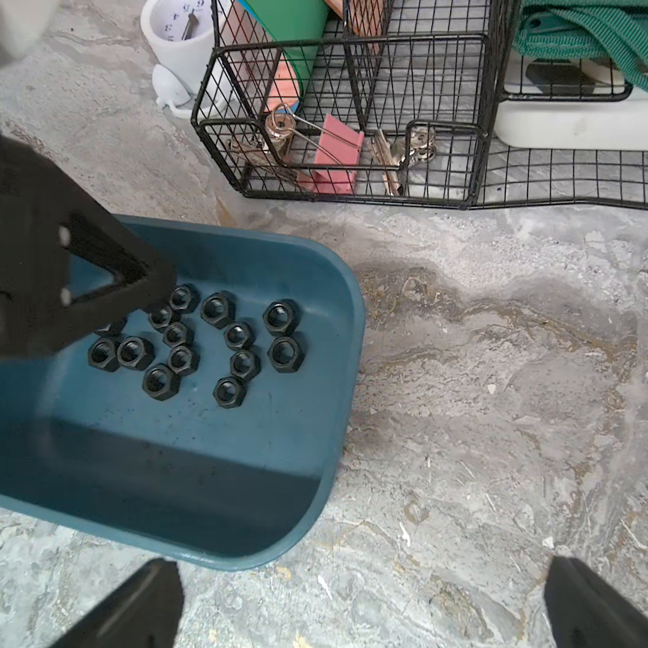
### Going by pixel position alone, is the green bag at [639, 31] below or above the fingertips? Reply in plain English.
The green bag at [639, 31] appears above the fingertips in the image.

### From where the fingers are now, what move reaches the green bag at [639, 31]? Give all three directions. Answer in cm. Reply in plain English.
About 12.6 centimeters right, 12.9 centimeters up and 17.0 centimeters forward.

